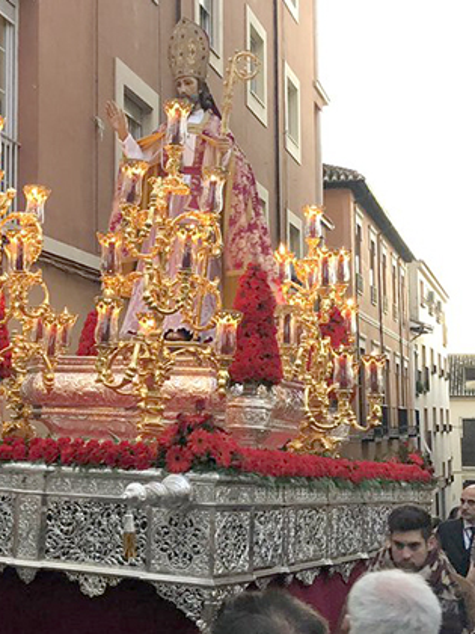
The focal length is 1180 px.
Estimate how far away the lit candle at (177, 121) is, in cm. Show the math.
Edges: (175, 99), (177, 142)
Actual size ≈ 28.9 cm
Size in the image = √((177 - 175)² + (142 - 99)²) = 43 px
Depth = focal length · actual size / size in the image = 1180 · 28.9 / 43 = 793.1 cm
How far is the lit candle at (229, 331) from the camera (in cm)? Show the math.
Edges: (230, 312), (222, 356)
Actual size ≈ 30.3 cm
Size in the image = √((230 - 222)² + (356 - 312)²) = 45 px
Depth = focal length · actual size / size in the image = 1180 · 30.3 / 45 = 794.5 cm
